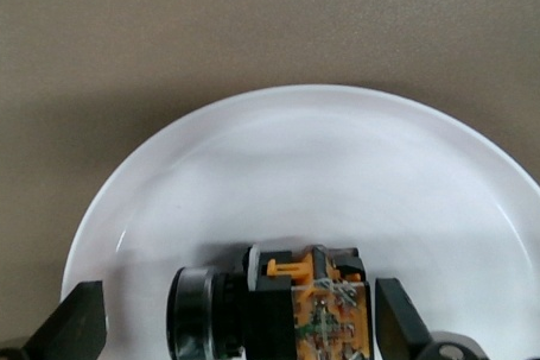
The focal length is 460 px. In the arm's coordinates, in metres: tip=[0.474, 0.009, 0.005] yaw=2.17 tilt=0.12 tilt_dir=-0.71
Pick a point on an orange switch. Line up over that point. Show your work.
Orange switch: at (272, 321)
Going straight down, the gripper lands at: (239, 288)
Offset right in the image ≈ 0.014 m
Offset up in the image ≈ -0.003 m
Image right, in the arm's axes = (cos(yaw), sin(yaw)) = (cos(2.17), sin(2.17)) = (-0.564, 0.826)
Image up, in the arm's axes = (-sin(yaw), cos(yaw)) = (-0.826, -0.564)
Move = offset right * image right + offset up * image up = 0.014 * (-0.564, 0.826) + (-0.003) * (-0.826, -0.564) = (-0.005, 0.013) m
Goal = tip + move = (0.474, 0.009) + (-0.005, 0.013) = (0.469, 0.022) m
Distance to move = sqrt((-0.005)^2 + 0.013^2) = 0.014 m
Lined up before moving (within 0.02 m)? 0.014 < 0.02, so yes
